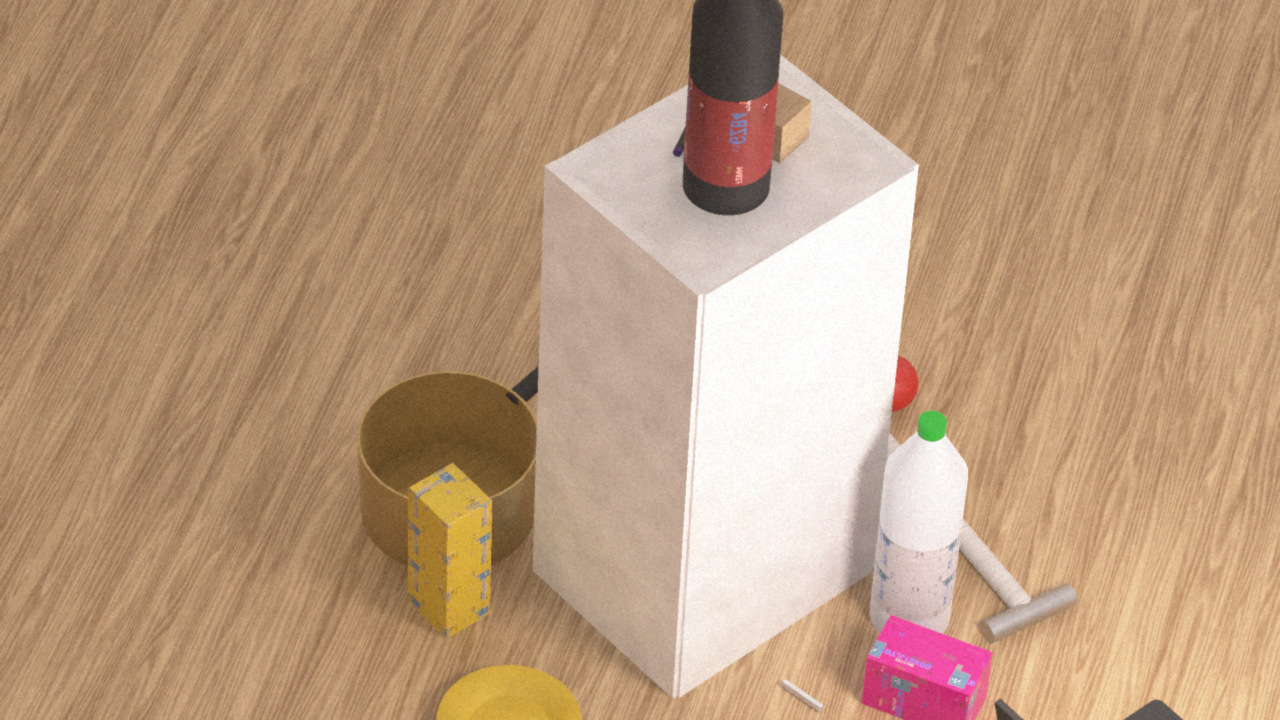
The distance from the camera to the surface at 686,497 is 16 ft.
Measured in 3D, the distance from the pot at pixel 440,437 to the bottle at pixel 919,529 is 2 ft.
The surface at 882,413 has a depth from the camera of 17 ft.
